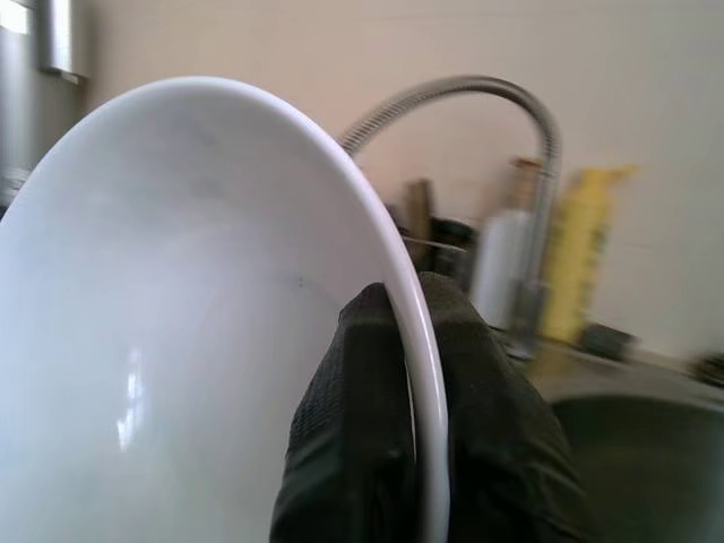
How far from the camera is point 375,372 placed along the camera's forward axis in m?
0.062

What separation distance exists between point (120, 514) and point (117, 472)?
0.037 feet

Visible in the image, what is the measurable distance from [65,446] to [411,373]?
120mm

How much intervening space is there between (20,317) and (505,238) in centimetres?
42.0

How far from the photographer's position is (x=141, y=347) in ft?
0.453

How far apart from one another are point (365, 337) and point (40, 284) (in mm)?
111

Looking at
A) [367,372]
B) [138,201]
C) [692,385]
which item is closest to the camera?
[367,372]

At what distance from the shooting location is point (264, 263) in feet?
0.416

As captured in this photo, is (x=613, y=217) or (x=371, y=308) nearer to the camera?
(x=371, y=308)

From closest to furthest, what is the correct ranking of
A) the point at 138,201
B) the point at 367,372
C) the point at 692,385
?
the point at 367,372 < the point at 138,201 < the point at 692,385

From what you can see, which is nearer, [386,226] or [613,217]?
[386,226]

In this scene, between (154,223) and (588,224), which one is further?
(588,224)

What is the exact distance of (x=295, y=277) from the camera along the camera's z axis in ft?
0.401

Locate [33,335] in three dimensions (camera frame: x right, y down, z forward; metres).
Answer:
(-0.094, 0.020, 0.131)

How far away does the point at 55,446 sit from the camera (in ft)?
0.431

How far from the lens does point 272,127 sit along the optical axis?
85 millimetres

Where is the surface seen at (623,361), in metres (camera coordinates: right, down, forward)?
(0.260, 0.095, 0.454)

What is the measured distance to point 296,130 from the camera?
7.6cm

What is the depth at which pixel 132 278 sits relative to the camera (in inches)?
5.30

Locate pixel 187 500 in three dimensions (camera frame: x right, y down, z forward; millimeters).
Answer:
(-51, 69, 133)

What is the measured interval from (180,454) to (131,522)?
2.1 cm

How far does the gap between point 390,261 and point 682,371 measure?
1.622 feet

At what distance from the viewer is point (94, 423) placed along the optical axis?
0.443 feet
